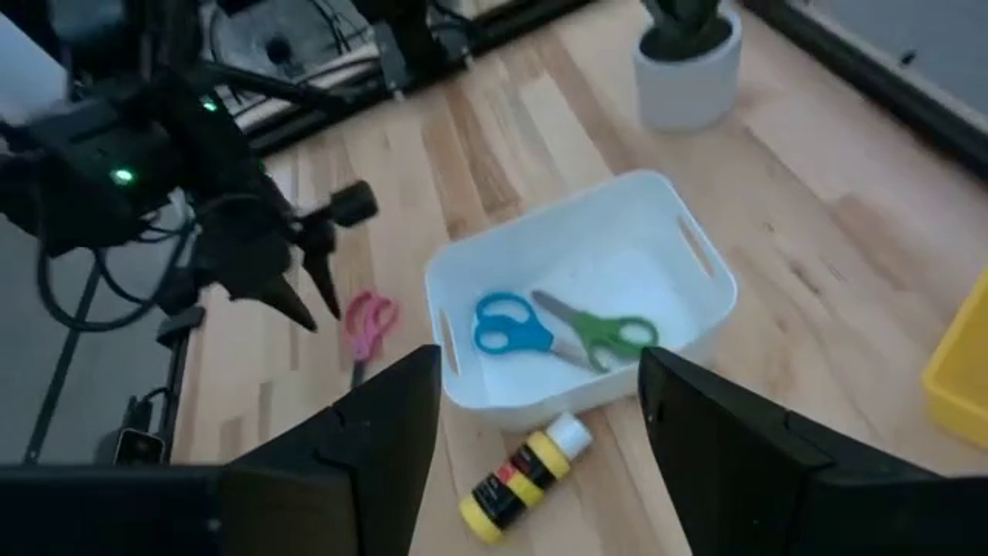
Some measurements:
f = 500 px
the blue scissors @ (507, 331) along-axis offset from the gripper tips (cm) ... 28.4
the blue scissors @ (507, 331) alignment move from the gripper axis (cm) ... 0.1 to the left, then 13.1 down
